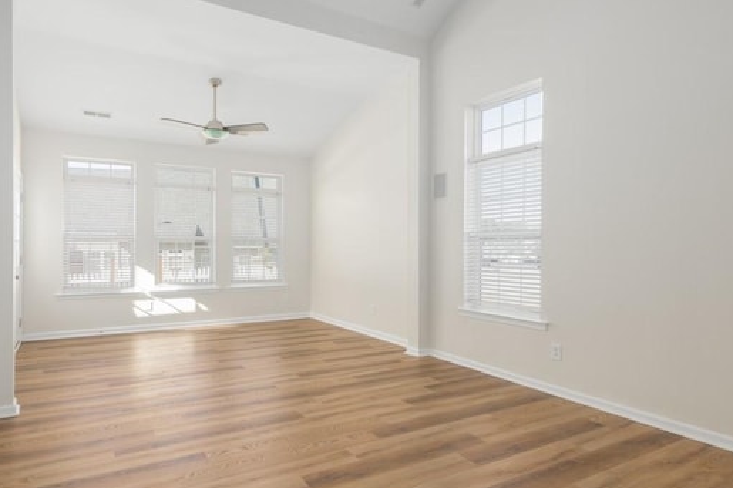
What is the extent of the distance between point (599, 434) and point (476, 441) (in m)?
0.85

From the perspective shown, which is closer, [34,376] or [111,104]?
[34,376]

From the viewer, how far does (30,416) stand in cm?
303

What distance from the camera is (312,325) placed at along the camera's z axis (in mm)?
6986

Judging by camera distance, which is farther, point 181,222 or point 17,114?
point 181,222

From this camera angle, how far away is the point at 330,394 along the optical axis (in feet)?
12.1

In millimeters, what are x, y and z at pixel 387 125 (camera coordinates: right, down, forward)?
(264, -1534, 5885)

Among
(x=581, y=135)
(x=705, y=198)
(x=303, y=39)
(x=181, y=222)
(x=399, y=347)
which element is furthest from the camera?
(x=181, y=222)

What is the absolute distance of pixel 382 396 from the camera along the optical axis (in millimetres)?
3670

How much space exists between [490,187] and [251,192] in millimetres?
4171

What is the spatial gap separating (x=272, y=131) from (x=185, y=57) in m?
2.01

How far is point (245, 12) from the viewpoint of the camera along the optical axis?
13.1ft

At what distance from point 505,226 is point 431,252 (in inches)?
39.4

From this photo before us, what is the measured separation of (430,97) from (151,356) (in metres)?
4.25

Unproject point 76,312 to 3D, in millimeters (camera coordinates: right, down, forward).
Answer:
(-3924, 924, 5795)

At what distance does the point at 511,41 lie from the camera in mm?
4242

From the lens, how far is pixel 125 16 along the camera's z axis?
3901 mm

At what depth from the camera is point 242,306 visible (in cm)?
709

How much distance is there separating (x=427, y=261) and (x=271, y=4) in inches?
120

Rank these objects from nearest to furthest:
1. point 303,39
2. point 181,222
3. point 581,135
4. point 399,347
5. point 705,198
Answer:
point 705,198
point 581,135
point 303,39
point 399,347
point 181,222

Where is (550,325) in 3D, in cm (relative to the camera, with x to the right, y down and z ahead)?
(153, 68, 390)

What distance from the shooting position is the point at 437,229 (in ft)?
16.5

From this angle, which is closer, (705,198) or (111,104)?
(705,198)
